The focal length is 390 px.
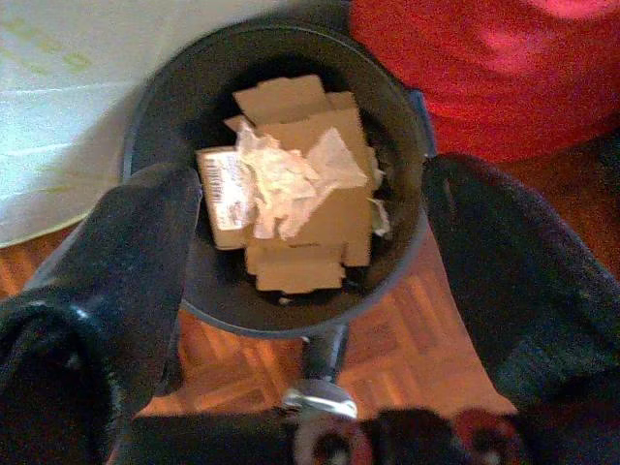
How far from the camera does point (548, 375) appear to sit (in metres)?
0.060

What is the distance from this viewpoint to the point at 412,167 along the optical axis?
0.373 metres

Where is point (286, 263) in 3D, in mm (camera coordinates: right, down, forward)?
(-27, 40, 440)

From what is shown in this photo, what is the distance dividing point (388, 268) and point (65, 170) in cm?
35.5

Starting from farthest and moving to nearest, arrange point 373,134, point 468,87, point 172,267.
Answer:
point 373,134, point 468,87, point 172,267

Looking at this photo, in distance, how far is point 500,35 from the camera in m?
0.217

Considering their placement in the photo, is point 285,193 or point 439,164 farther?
point 285,193

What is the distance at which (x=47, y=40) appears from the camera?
25.0 centimetres

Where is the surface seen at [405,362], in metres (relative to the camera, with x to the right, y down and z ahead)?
(0.148, 0.210, 0.609)

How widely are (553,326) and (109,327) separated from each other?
65 millimetres

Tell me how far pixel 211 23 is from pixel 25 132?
180 mm

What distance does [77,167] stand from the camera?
422mm

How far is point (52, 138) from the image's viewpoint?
349 millimetres

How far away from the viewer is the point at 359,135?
0.414m

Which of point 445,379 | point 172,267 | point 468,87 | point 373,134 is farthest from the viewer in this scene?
point 445,379

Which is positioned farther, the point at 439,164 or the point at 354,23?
the point at 354,23

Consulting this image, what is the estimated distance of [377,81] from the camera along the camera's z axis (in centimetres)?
34.0

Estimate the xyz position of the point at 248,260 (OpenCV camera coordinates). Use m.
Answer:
(-0.072, 0.038, 0.455)

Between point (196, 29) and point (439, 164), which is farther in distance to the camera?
point (196, 29)

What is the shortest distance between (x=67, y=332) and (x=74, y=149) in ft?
1.293

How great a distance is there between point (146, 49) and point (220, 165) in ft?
0.539

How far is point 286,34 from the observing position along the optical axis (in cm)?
33.5

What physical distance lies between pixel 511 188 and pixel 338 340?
0.495m
